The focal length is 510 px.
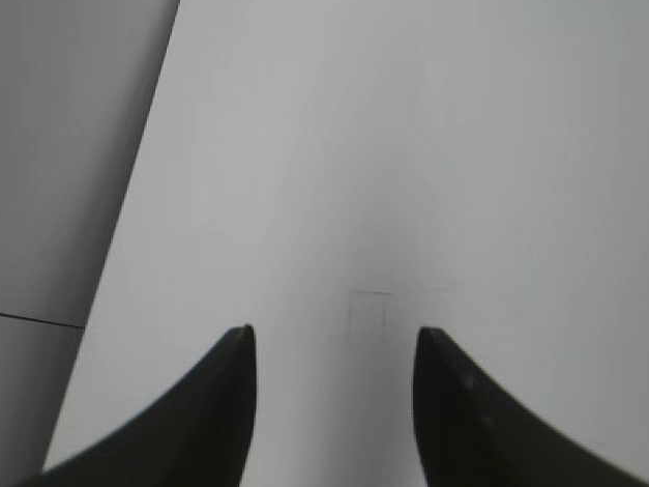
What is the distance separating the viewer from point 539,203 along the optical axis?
0.331m

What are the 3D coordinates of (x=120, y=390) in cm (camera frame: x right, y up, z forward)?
(-13.6, -9.8, 34.6)

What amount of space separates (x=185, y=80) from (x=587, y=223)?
0.318m

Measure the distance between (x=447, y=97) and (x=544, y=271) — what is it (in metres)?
0.140

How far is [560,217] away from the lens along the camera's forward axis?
1.068 ft

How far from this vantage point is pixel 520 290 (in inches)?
12.44

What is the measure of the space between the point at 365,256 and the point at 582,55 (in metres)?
0.209

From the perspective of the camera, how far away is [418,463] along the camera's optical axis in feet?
0.981

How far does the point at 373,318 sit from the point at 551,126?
7.01 inches

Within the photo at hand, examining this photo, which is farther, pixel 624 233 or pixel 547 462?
pixel 624 233

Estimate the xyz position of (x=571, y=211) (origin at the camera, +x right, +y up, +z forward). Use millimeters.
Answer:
(158, 20, 325)

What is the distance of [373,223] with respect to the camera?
0.346 meters

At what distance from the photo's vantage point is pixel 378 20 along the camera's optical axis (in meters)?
0.396

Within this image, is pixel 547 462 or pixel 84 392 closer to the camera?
pixel 547 462

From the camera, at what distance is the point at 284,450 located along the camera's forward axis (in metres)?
0.312

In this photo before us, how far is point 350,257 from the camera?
34.1 centimetres

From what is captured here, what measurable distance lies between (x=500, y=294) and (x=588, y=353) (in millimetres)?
57

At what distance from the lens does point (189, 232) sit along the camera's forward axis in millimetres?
370

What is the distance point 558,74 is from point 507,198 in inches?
3.97

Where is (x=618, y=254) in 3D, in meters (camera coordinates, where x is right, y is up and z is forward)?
(0.179, -0.007, 0.312)
